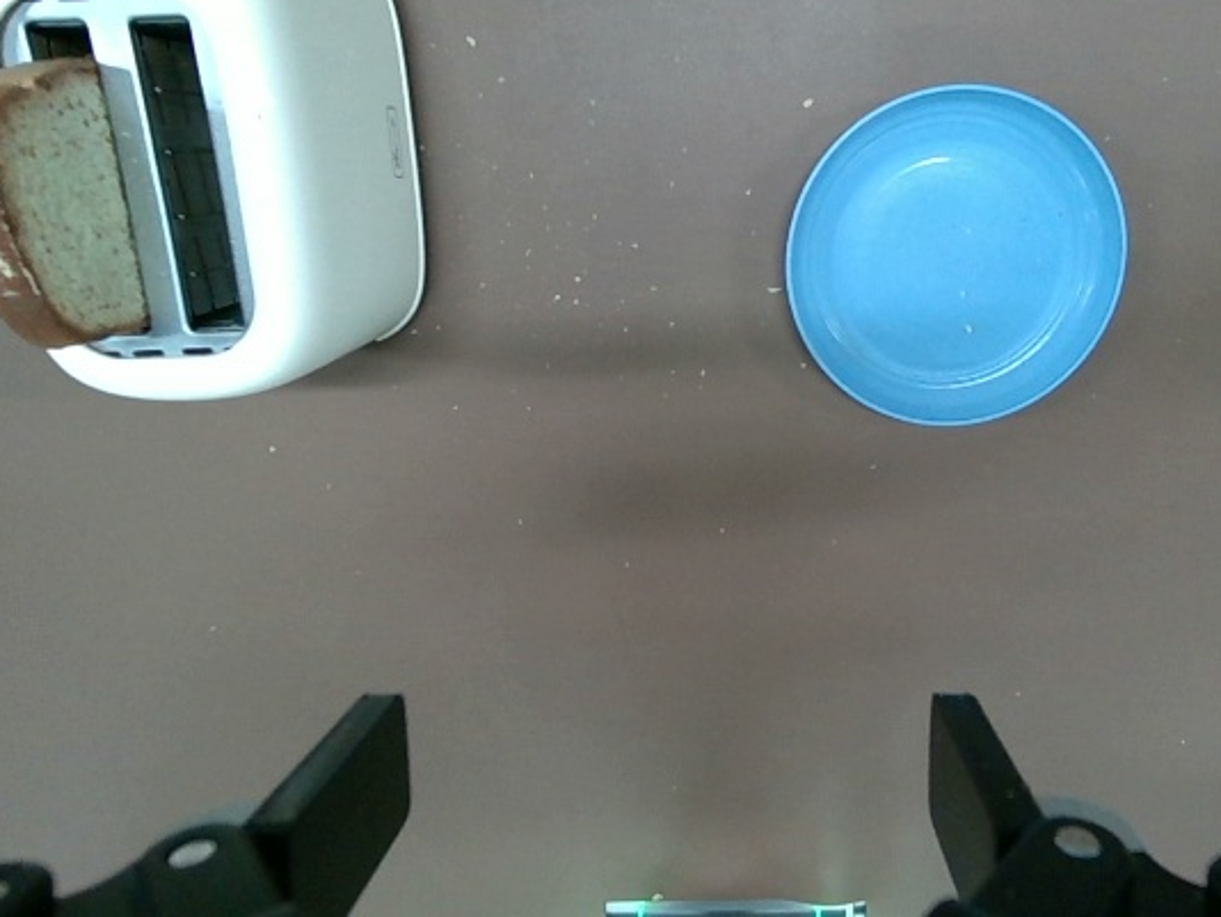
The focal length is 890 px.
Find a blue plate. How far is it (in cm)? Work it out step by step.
Location: (956, 248)
Edges: (787, 254), (1126, 254)
Span in pixels = 1126 − 787 = 339 px
True span ≈ 19.8 cm
Depth = focal length × true span / span in pixels = 890 × 19.8 / 339 = 52.0 cm
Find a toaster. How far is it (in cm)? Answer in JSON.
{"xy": [241, 26], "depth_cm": 35.4}
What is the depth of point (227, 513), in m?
0.581
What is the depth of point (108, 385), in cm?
39.1
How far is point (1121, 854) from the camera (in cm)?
10.3
